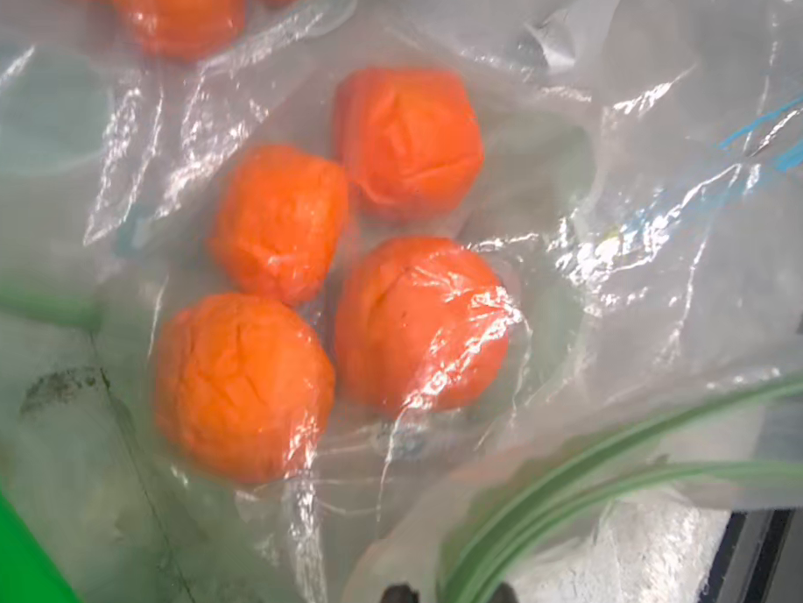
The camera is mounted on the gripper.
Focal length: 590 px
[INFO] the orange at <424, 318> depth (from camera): 0.238 m.
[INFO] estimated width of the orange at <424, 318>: 0.073 m.
